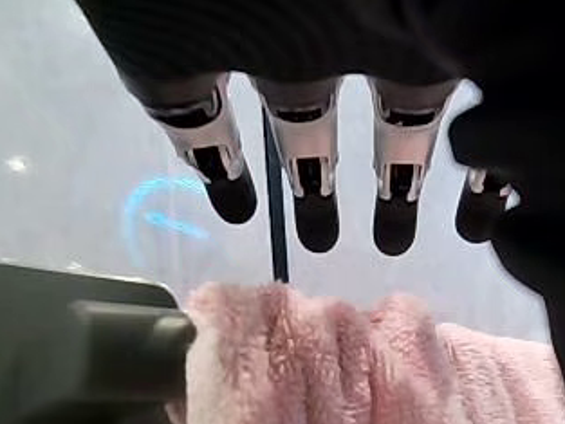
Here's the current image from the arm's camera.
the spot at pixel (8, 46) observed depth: 215 millimetres.
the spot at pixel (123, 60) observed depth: 95 millimetres.
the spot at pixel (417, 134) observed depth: 132 millimetres.
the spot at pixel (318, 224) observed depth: 164 millimetres.
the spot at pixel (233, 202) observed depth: 159 millimetres.
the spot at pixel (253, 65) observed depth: 91 millimetres.
